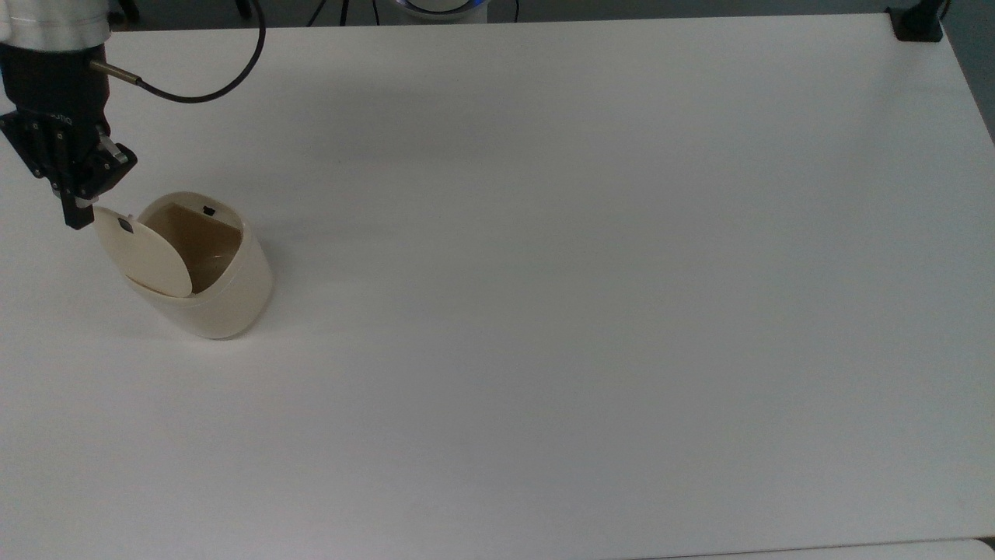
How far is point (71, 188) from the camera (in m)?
0.612
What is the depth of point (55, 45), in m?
0.515
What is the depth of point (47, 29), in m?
0.506
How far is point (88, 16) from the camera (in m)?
0.521
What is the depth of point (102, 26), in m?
0.540
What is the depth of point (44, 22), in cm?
50.3
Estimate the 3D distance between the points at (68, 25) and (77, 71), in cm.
4.0
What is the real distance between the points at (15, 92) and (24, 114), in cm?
5.4
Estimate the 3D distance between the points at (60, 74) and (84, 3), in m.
0.059
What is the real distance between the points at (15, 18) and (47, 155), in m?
0.134
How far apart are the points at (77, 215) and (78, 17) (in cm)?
19.8
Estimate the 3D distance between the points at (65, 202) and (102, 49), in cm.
15.1
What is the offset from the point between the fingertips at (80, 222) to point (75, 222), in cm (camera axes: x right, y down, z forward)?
0.4, 0.1, -1.4
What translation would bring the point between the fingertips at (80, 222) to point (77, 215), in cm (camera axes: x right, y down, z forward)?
0.6, -0.5, -1.5
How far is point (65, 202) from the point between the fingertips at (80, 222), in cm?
2.9
